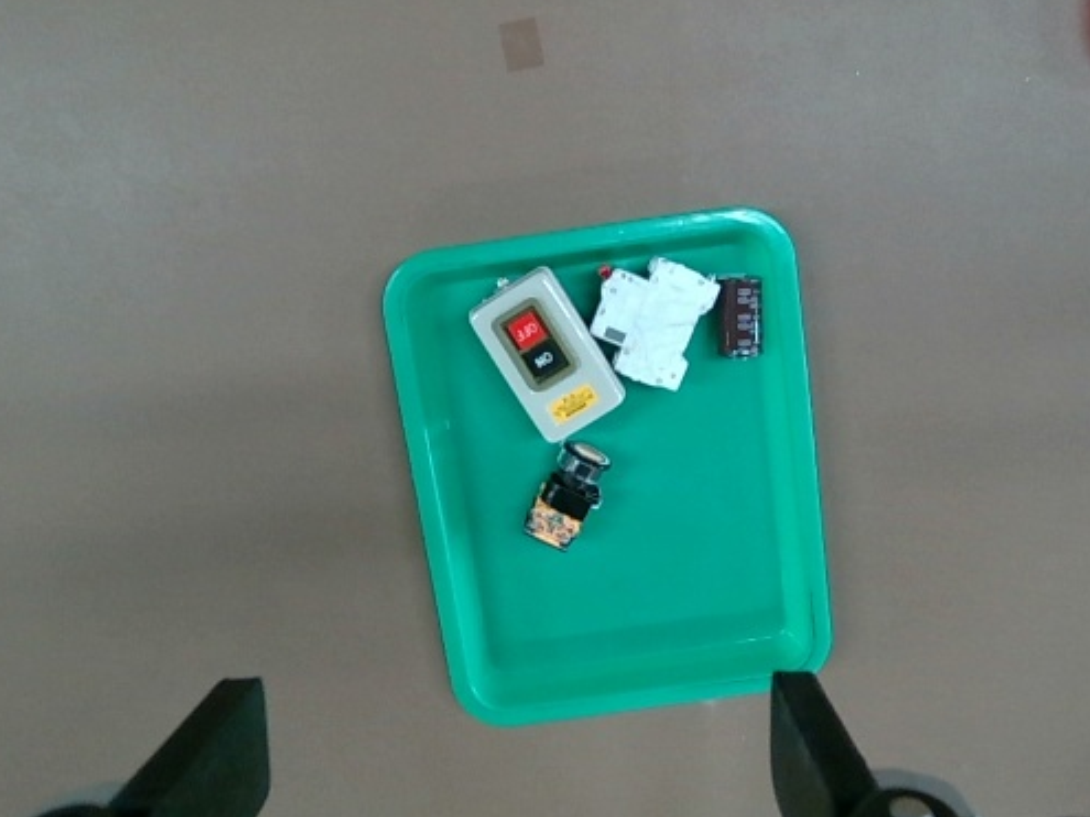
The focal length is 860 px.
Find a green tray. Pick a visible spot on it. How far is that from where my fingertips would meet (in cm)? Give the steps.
Where the fingertips would meet: pixel (523, 691), depth ≈ 16.4 cm
Green tray: pixel (690, 591), depth ≈ 60.6 cm
Forward = object depth - fingertip depth = 60.6 - 16.4 = 44.2 cm
Right of the fingertips ≈ 9.1 cm
Down from the fingertips ≈ 9.6 cm
Straight-line distance = sqrt(forward^2 + right^2 + down^2) = sqrt(44.2^2 + 9.1^2 + 9.6^2) = 46.1 cm
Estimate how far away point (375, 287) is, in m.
0.568
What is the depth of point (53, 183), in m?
0.553
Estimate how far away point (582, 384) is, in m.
0.531
